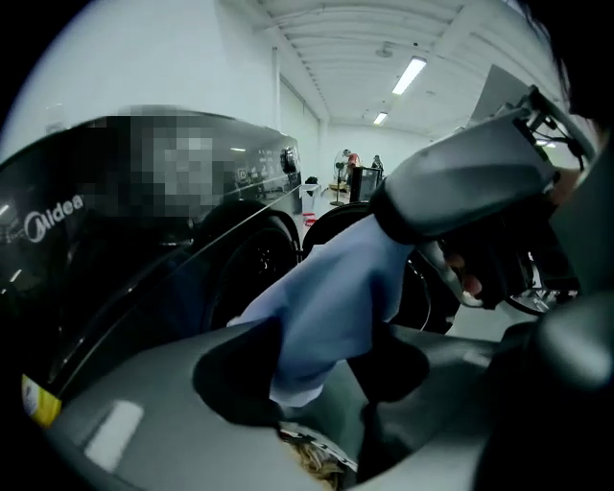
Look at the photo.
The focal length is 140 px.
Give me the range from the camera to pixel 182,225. That's 10.6 centimetres.
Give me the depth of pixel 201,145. It's roughly 10.6 centimetres from the lens.
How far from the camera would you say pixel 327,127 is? Approximately 403.9 centimetres.
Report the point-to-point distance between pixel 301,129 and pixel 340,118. They're about 247.7 centimetres apart.
